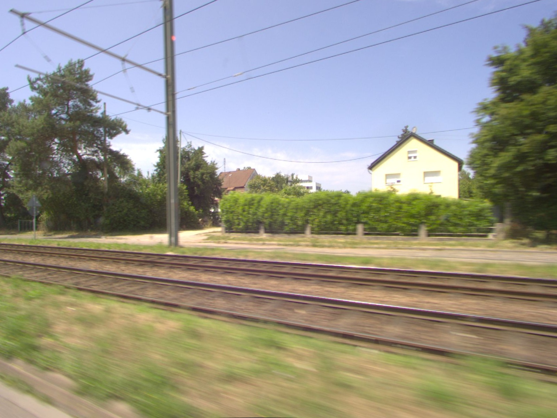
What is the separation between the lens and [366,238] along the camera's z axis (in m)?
18.8

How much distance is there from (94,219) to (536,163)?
31.2m

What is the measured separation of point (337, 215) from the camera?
1959 centimetres

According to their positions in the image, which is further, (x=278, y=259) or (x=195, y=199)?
(x=195, y=199)

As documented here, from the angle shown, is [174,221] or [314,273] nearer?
[314,273]

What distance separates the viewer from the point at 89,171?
99.0ft

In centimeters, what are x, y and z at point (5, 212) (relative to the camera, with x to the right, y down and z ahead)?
(-3318, 44, 3941)

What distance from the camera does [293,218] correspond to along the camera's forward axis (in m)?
20.8

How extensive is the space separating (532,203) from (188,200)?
106ft

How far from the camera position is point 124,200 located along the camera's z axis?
31.2 m

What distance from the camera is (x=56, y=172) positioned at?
88.3ft

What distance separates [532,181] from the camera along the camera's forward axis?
14.9 metres

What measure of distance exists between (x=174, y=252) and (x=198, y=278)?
607 cm

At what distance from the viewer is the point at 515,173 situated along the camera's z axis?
557 inches

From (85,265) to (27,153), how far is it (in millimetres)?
21021

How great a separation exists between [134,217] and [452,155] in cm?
3665

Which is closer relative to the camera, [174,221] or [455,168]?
[174,221]

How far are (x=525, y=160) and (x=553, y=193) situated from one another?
2244mm

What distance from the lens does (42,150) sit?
86.5 ft

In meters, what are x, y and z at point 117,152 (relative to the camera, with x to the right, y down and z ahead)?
(-14.45, -4.92, 29.87)

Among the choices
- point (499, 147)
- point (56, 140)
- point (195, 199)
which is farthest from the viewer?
point (195, 199)

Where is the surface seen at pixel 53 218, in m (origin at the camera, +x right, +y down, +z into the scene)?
(-23.21, 0.99, 33.86)

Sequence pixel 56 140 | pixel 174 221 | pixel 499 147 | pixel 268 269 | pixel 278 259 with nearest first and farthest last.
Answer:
pixel 268 269, pixel 278 259, pixel 174 221, pixel 499 147, pixel 56 140
